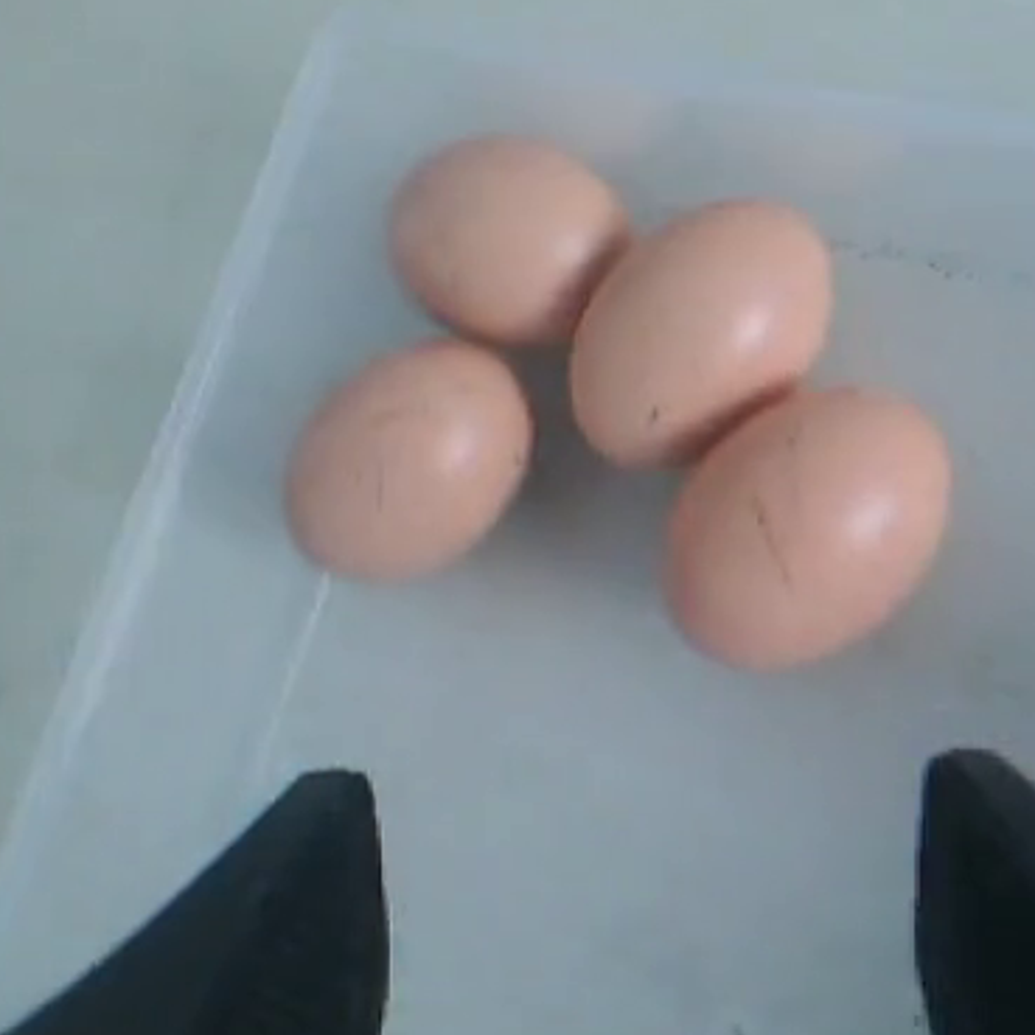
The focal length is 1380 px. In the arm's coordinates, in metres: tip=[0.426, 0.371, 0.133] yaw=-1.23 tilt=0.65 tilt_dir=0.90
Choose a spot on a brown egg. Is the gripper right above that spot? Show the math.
Brown egg: at (806, 531)
Going straight down, the gripper lands at: (922, 804)
Error right in the picture ~ -0.011 m
Error up in the picture ~ 0.045 m
Picture right, in the arm's axes = (cos(yaw), sin(yaw)) = (cos(-1.23), sin(-1.23)) = (0.334, -0.942)
Picture up, in the arm's axes = (-sin(yaw), cos(yaw)) = (0.942, 0.334)
Move = error right * picture right + error up * picture up = -0.011 * (0.334, -0.942) + 0.045 * (0.942, 0.334) = (0.039, 0.025) m
Target = tip + move = (0.426, 0.371) + (0.039, 0.025) = (0.465, 0.396) m
Distance to move = sqrt(0.039**2 + 0.025**2) = 0.046 m
Lined up (within 0.02 m)? 0.046 >= 0.02, so no
